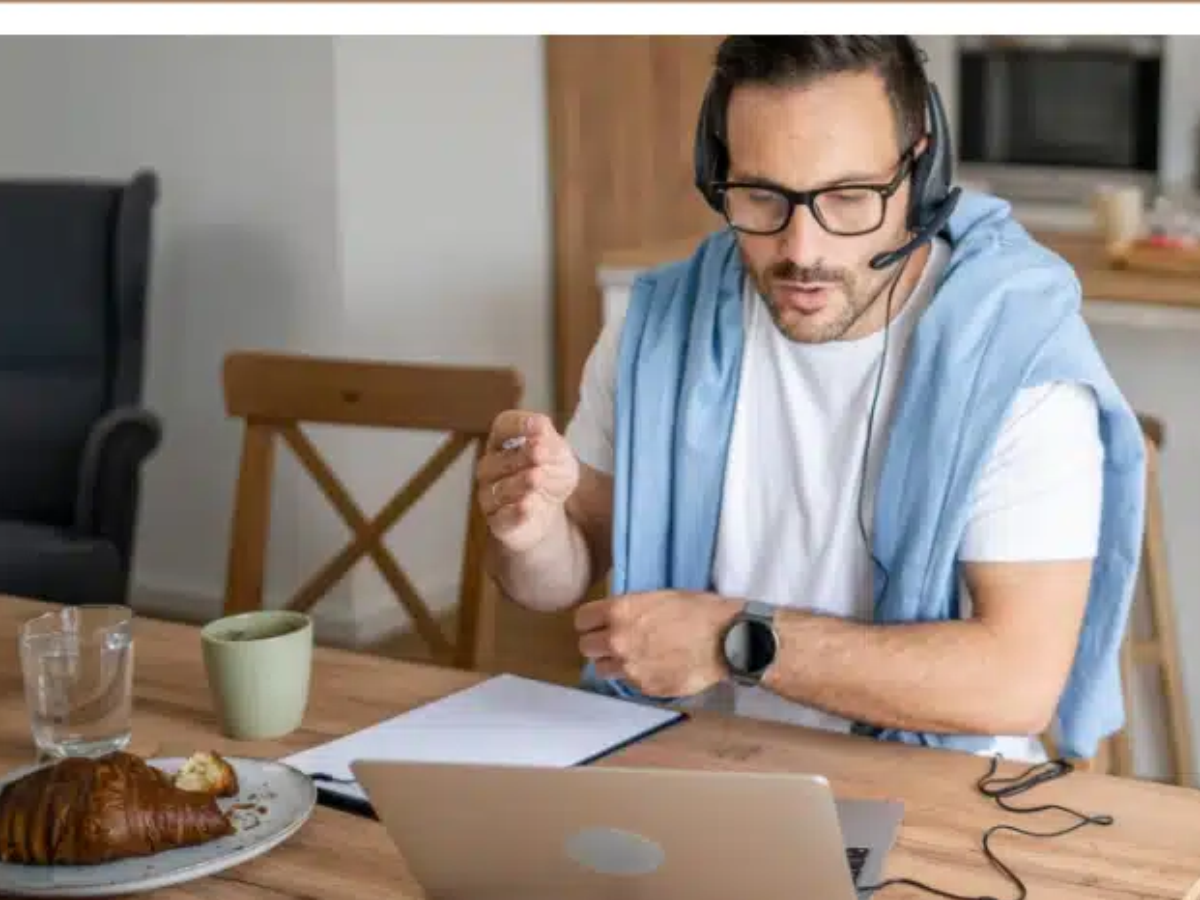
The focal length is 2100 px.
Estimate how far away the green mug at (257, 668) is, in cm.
156.8
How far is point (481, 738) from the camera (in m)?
1.555
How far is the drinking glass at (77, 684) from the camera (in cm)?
150.8
